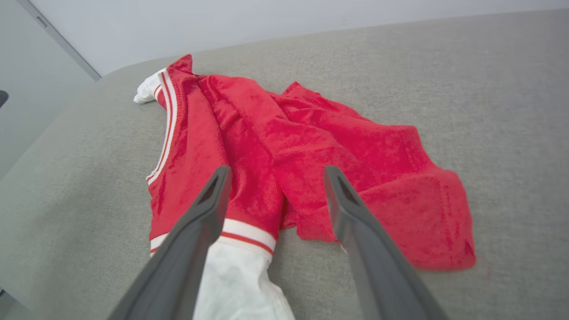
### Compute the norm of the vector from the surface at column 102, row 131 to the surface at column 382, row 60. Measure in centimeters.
Approximately 44.1 cm

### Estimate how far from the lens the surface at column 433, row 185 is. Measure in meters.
Approximately 0.162 m

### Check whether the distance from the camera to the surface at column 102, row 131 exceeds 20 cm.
Yes

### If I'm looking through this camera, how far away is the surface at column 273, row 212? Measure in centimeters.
Approximately 19.2 cm

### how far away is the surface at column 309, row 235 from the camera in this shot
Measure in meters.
Approximately 0.188 m

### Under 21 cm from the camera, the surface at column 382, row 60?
No

